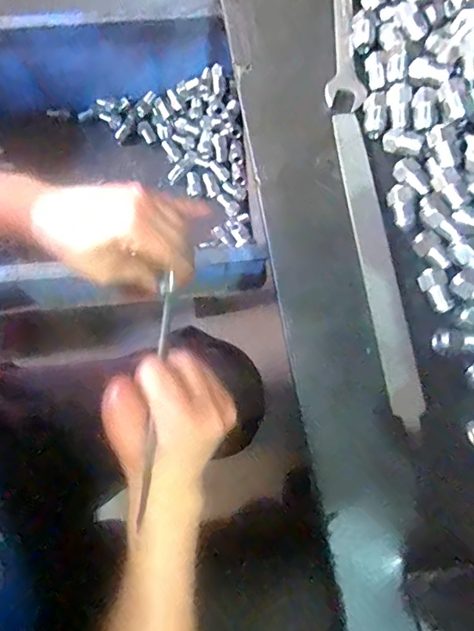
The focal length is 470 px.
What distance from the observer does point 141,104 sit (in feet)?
2.025

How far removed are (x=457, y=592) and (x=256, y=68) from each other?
0.432 m

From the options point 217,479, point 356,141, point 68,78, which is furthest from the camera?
point 217,479

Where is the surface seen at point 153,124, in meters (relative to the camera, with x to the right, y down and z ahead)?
(-0.112, -0.257, 0.626)

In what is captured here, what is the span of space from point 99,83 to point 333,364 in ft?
1.575

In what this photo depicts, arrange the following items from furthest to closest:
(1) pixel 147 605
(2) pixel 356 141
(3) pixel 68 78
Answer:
(3) pixel 68 78, (2) pixel 356 141, (1) pixel 147 605

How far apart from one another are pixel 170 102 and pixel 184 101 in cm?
2.0

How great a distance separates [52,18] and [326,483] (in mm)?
553

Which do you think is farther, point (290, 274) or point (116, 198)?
point (290, 274)

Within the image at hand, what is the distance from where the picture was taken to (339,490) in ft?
1.092

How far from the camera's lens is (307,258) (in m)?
0.380

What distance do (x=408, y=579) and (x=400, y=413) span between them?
11.0cm

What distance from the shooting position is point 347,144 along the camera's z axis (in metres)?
0.393

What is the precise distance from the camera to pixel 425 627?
1.029ft

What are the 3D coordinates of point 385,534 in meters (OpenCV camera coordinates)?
(0.102, 0.152, 0.329)

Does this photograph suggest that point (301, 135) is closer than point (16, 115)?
Yes

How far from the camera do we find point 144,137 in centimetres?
62.5

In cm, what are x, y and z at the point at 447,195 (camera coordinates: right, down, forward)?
(15.7, -9.0, 35.6)

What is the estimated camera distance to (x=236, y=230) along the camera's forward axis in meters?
0.576

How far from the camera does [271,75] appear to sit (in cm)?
41.4

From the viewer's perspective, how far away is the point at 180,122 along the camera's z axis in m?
0.609

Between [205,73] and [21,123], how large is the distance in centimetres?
26.3
